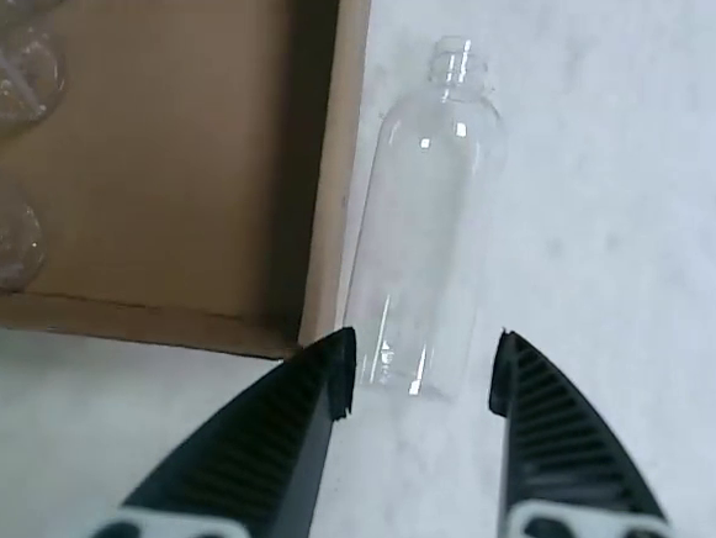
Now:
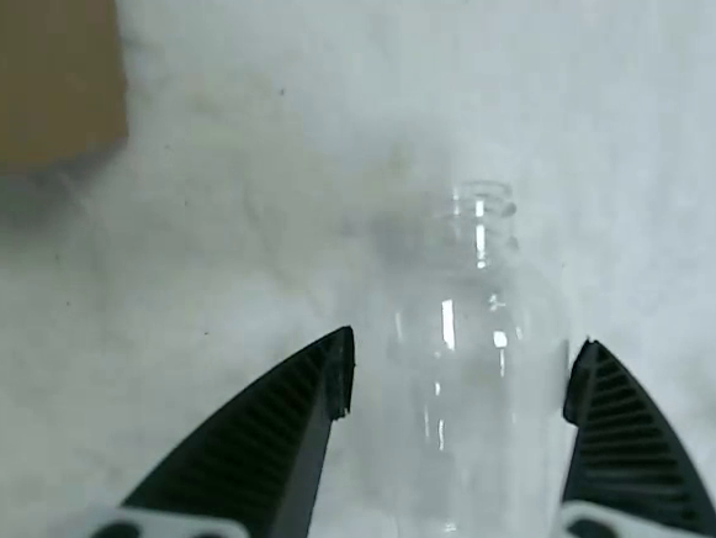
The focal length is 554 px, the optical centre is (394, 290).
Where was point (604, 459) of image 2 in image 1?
on the gripper
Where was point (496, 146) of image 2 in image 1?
hidden
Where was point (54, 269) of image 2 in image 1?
hidden
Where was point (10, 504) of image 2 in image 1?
out of view
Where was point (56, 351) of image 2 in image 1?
hidden
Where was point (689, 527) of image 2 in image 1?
on the gripper
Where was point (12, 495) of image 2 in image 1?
out of view
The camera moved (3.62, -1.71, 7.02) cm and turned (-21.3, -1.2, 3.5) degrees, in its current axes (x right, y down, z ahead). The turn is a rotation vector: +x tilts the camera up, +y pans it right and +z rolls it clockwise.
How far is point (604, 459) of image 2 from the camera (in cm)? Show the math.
In image 1: it moves with the camera, so can't triangulate
Depth ≈ 9.2 cm
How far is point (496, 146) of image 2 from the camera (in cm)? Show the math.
In image 1: hidden, so can't triangulate
Depth ≈ 13.6 cm
